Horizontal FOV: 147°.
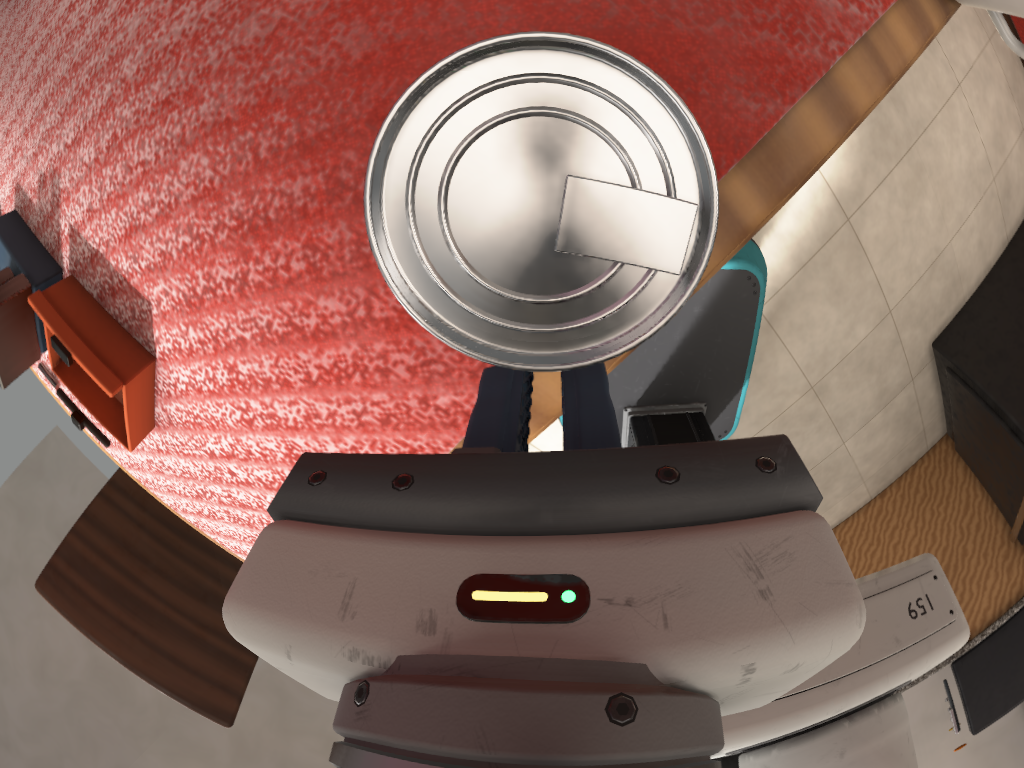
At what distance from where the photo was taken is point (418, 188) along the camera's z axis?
65 mm

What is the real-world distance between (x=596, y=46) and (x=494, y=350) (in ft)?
0.198

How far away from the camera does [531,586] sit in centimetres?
5.2

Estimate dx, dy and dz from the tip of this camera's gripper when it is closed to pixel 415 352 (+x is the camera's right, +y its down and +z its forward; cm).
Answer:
(-6.5, -0.2, 4.5)

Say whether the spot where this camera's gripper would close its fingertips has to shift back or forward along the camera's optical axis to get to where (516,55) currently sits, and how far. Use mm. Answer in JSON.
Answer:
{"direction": "back", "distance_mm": 112}

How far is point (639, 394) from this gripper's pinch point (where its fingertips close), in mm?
657

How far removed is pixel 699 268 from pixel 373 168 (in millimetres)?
61

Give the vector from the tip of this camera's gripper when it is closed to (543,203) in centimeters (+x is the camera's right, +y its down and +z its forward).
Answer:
(-0.9, -1.7, -9.7)

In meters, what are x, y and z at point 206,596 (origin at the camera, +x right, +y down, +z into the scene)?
(-0.585, 0.407, 0.531)

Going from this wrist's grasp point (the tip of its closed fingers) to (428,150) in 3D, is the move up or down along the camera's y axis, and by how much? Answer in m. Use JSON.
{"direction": "up", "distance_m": 0.027}

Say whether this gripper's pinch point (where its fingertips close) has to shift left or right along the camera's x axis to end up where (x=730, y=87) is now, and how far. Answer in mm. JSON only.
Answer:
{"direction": "right", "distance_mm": 80}

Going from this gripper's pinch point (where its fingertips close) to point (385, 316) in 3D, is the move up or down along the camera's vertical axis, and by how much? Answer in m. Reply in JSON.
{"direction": "up", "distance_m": 0.021}

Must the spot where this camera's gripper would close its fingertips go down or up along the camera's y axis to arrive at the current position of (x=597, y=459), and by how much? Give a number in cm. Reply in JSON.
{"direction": "down", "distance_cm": 2.9}

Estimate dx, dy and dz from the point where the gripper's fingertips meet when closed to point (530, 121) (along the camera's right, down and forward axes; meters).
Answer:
(-0.011, -0.030, -0.105)

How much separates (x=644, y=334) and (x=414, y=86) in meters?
0.061

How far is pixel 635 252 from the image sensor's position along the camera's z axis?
0.066 metres

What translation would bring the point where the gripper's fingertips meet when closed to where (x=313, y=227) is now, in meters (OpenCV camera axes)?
(-0.113, -0.064, 0.010)

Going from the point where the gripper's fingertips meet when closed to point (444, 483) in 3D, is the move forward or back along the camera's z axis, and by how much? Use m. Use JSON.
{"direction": "back", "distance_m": 0.089}

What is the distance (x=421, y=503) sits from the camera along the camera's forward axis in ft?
0.229

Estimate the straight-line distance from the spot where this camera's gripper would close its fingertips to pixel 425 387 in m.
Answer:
0.086
